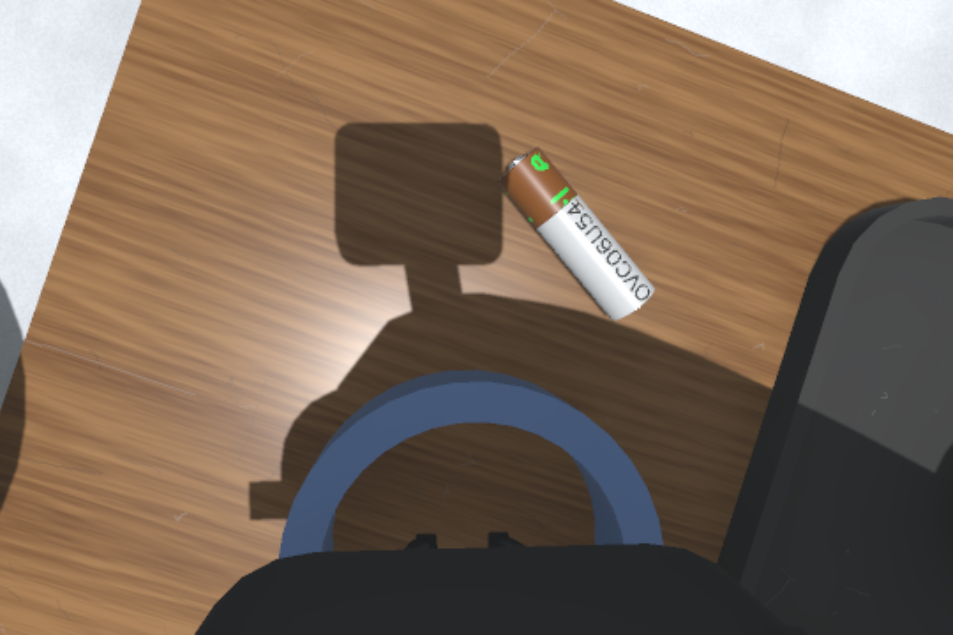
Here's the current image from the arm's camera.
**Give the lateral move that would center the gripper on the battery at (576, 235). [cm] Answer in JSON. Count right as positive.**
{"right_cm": 3.0}

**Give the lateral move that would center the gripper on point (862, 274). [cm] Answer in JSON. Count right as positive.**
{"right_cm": 11.7}

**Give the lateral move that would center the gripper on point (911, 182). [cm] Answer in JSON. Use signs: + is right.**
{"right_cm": 13.4}

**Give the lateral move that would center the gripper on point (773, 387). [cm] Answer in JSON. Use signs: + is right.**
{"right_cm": 9.3}

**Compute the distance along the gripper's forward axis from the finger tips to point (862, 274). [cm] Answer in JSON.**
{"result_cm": 1.5}

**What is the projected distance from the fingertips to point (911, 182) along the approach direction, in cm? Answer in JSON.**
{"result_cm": 1.9}

